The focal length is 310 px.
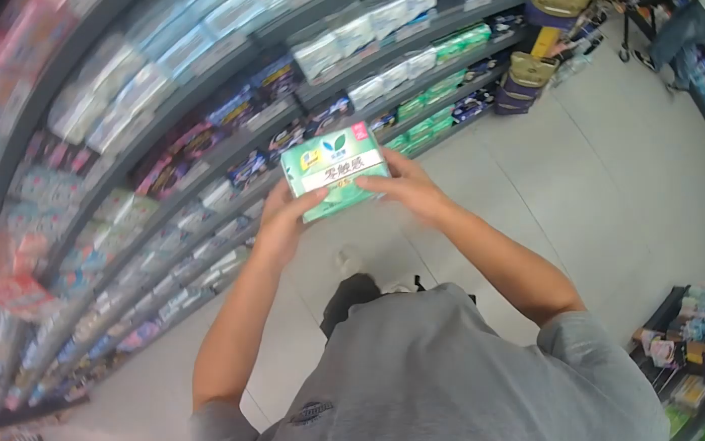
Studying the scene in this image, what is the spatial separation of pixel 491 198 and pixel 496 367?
1358 millimetres

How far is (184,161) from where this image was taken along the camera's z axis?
0.693m

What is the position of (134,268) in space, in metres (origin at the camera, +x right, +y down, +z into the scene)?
(-0.761, 0.154, 0.880)

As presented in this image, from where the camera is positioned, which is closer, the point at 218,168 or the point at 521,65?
the point at 218,168

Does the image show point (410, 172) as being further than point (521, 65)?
No

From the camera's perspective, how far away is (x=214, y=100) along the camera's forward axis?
582 mm

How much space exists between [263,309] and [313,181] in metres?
0.181

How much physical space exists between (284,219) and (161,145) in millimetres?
462

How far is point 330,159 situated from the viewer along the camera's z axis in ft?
1.333

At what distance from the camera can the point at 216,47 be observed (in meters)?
0.417

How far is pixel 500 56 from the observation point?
1012 millimetres

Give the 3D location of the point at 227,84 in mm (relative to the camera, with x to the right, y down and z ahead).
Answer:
(-265, -286, 572)

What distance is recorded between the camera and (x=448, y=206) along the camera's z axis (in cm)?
39.2

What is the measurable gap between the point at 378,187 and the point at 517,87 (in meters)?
1.067

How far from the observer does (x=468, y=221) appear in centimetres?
38.7

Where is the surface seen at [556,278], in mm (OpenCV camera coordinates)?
(258, 71, 329)

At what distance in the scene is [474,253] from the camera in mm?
390

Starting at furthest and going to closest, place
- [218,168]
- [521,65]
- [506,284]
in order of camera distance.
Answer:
1. [521,65]
2. [218,168]
3. [506,284]

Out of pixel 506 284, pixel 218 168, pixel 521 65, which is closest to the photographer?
pixel 506 284

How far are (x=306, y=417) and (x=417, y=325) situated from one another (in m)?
0.186

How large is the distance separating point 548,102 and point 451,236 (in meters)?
1.314

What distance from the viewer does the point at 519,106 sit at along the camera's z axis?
1.209 meters
